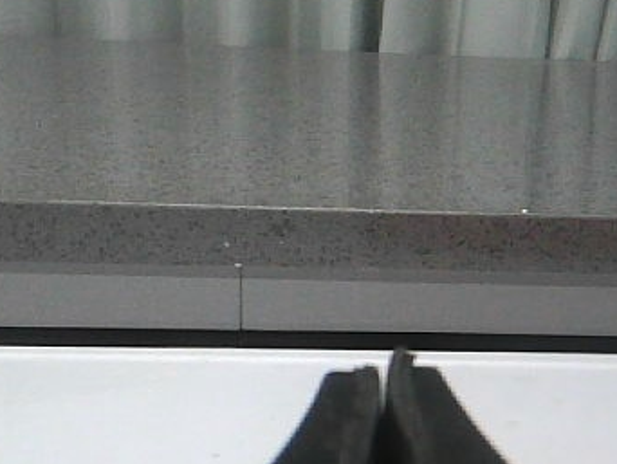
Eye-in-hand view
- Which object has the greater depth, the point at (491,414) or the point at (242,167)? Answer in a sentence.
- I'd go with the point at (242,167).
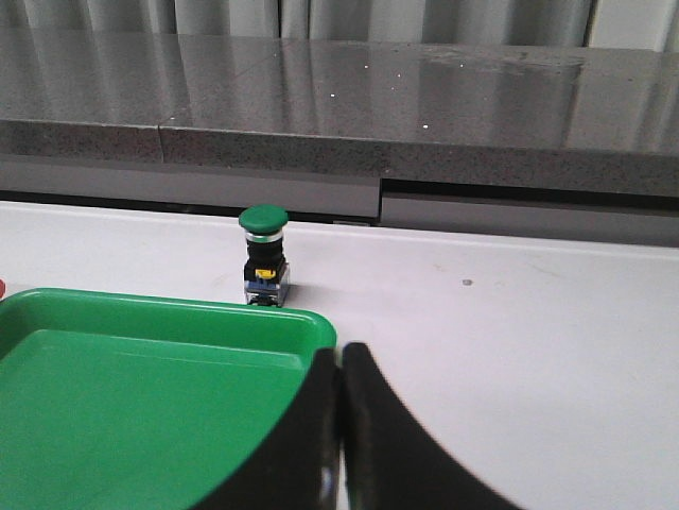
- Which object has the greater depth, the point at (61,117) or the point at (255,41)? Answer in a sentence.
- I'd go with the point at (255,41).
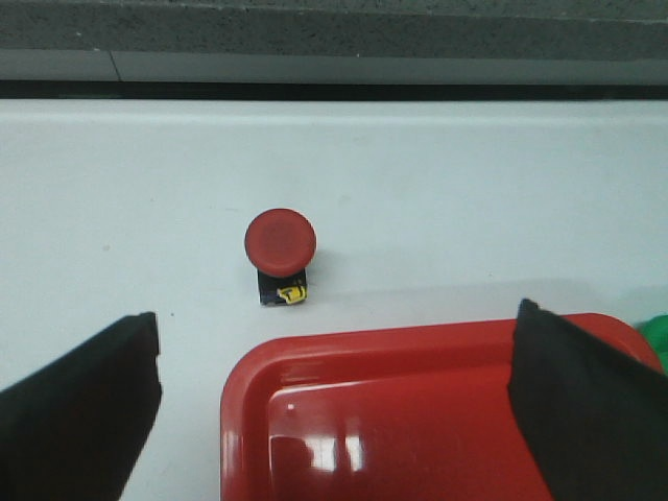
- Which object has the greater depth, the point at (95,419) or the point at (97,280)? Answer in a sentence.
- I'd go with the point at (97,280).
